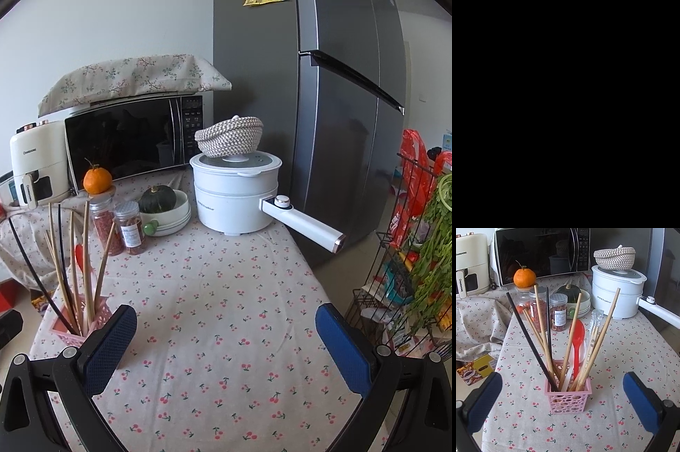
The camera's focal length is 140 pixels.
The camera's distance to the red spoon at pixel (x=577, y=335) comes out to 9.6 inches.
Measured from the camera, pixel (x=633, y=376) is 3.9 inches away.
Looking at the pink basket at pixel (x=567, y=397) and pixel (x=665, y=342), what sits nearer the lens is the pink basket at pixel (x=567, y=397).
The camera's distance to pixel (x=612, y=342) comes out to 18.4 inches.
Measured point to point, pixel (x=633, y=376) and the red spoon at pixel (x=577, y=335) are 6.0 inches apart.
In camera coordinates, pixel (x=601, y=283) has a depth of 19.8 inches.
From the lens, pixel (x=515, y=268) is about 20.3 inches away.
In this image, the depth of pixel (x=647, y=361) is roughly 15.7 inches.
